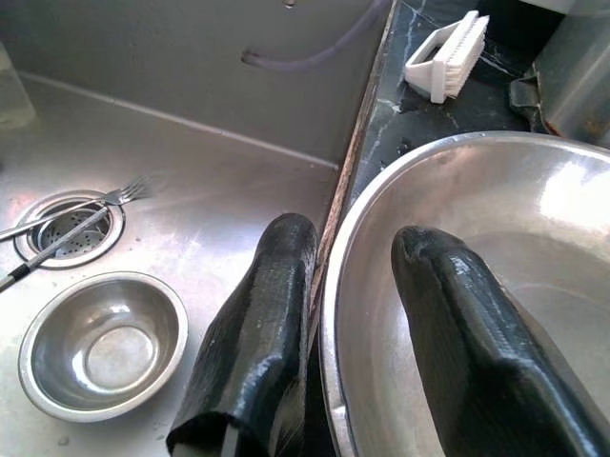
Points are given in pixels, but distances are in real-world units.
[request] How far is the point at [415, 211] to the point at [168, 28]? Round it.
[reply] 0.40 meters
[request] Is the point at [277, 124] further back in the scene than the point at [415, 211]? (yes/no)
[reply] Yes
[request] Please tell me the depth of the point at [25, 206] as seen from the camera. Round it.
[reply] 0.42 meters
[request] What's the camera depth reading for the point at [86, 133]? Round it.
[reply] 0.49 meters
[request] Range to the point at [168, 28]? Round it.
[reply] 0.42 meters
